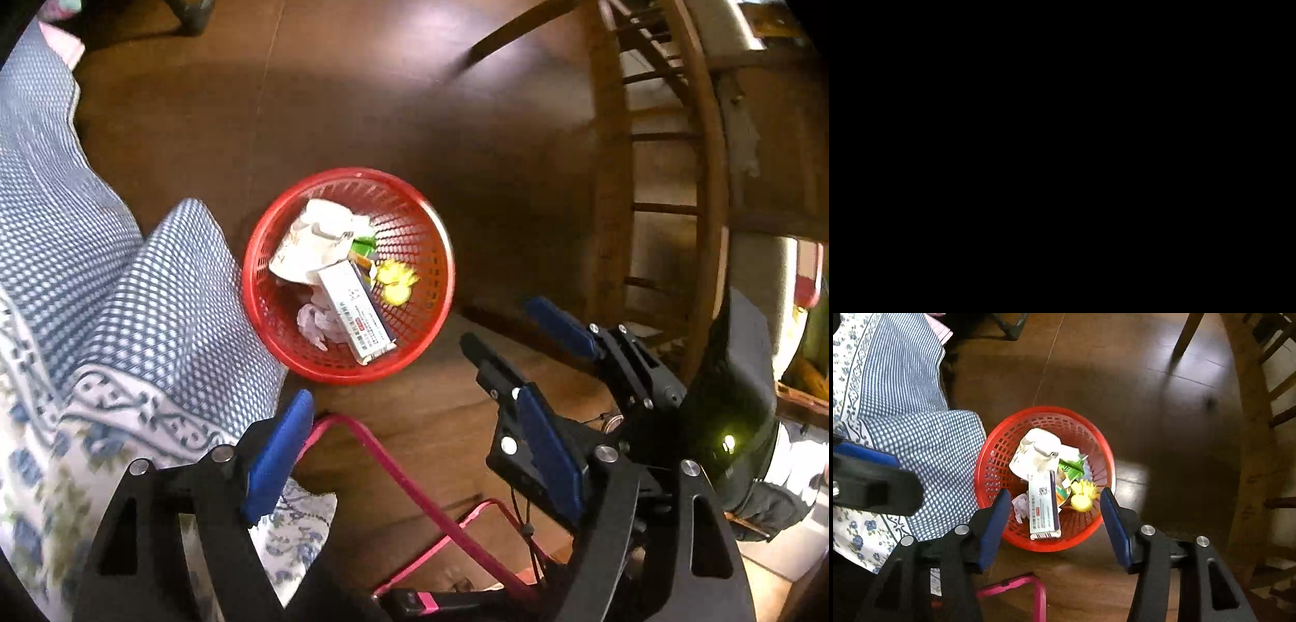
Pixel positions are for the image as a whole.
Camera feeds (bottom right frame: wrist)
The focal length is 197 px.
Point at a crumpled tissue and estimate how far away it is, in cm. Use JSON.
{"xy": [1022, 506], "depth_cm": 30.8}
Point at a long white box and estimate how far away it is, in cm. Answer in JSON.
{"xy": [1043, 507], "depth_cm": 27.2}
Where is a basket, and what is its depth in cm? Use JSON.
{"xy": [1089, 532], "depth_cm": 22.7}
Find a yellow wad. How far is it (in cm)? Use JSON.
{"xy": [1082, 496], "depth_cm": 29.4}
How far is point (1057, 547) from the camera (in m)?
0.23
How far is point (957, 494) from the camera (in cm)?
23.3
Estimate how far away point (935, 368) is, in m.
0.39
